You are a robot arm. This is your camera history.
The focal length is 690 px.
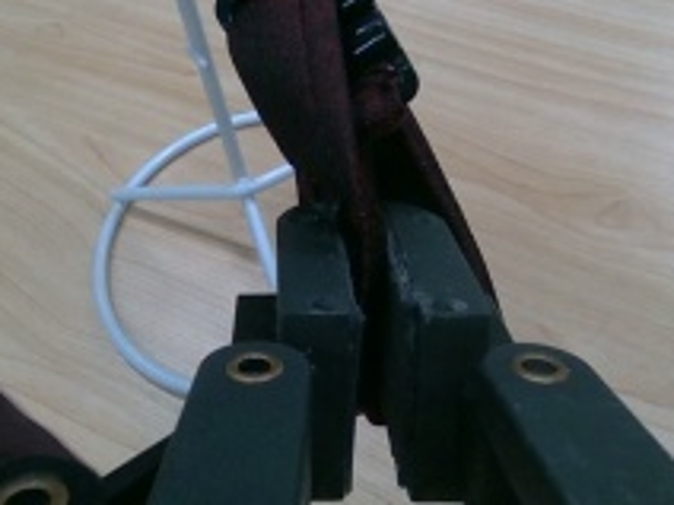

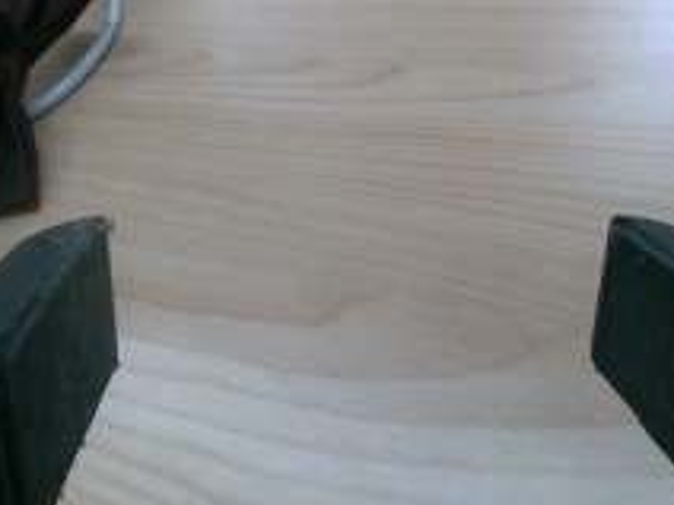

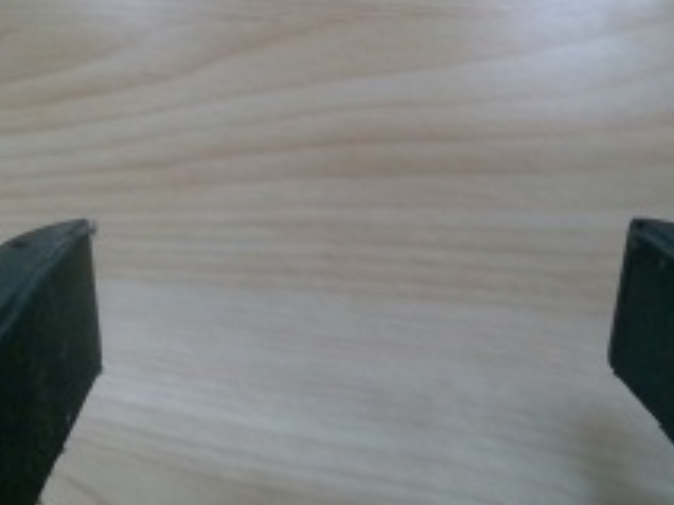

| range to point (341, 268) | 145 mm |
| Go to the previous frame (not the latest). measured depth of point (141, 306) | 208 mm |
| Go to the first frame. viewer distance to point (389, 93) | 99 mm |
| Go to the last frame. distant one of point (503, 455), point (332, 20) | Point (332, 20) |
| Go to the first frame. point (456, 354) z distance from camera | 79 mm |
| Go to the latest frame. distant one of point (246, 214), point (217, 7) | Point (217, 7) |
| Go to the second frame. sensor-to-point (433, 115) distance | 232 mm |
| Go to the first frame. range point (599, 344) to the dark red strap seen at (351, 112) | 168 mm |
